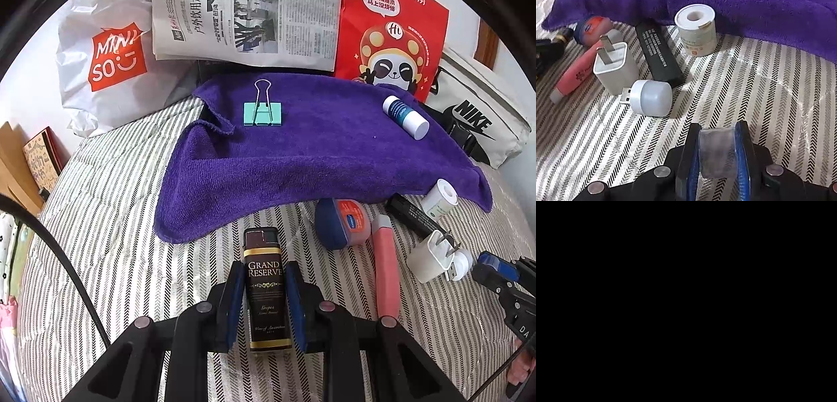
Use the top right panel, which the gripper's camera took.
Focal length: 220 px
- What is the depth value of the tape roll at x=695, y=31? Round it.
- I'd estimate 15 centimetres.
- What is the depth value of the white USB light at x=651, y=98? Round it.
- I'd estimate 13 centimetres.
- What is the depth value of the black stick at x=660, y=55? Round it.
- I'd estimate 16 centimetres.
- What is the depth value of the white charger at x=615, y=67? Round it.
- I'd estimate 14 centimetres.
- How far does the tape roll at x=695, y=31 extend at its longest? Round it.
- Around 4 centimetres long.
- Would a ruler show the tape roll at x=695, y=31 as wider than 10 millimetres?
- yes
